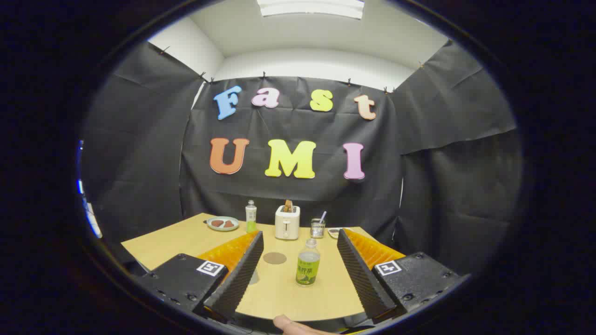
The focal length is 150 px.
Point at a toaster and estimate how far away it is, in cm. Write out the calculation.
Location: (287, 222)
Opposite edges: (274, 222), (299, 222)
Size in the image = 299 - 274 = 25 px
Physical size ≈ 12.3 cm
Depth = focal length · physical size / size in the image = 150 · 12.3 / 25 = 73.8 cm
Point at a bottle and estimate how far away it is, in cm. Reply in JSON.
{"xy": [308, 263], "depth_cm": 30.3}
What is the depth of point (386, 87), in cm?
111.3
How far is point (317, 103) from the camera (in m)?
1.09
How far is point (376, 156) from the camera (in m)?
1.04
